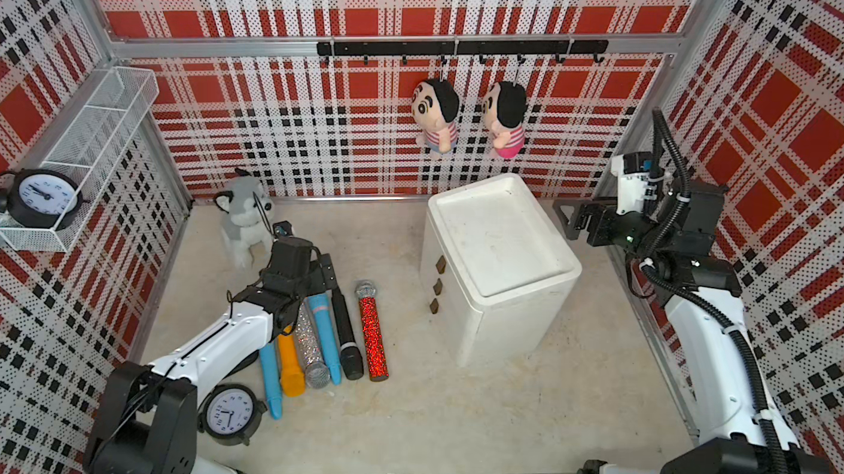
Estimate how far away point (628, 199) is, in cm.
66.0
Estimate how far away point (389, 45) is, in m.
0.906
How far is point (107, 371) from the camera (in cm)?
91.8
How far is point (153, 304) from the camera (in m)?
1.083
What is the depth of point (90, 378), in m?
0.866
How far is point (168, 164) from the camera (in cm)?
114.3
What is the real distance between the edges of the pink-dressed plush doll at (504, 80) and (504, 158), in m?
0.170
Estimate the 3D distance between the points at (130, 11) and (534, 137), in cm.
95.7
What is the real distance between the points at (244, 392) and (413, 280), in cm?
45.5
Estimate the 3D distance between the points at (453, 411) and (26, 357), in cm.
75.4
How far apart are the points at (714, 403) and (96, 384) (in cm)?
102.0
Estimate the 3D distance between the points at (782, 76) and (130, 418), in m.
1.068
